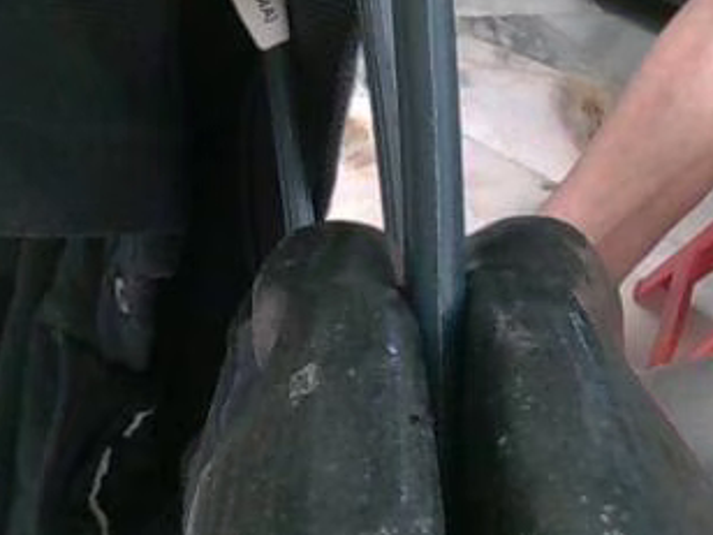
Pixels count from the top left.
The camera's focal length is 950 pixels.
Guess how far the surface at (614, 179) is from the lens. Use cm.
89.4 cm.

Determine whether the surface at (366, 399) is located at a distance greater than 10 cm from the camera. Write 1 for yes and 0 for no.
0

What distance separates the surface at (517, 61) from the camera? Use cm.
154.8 cm.

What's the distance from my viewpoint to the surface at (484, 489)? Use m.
0.064 m.

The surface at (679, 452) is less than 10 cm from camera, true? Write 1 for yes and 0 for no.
1

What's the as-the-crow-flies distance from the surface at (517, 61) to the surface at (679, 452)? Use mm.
1546 mm.

